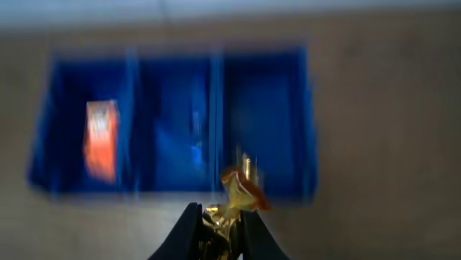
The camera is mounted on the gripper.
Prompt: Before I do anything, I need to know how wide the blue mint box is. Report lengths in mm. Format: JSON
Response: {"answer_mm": 162}

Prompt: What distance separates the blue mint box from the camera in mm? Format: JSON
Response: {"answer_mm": 312}

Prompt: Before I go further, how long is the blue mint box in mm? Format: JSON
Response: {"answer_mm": 296}

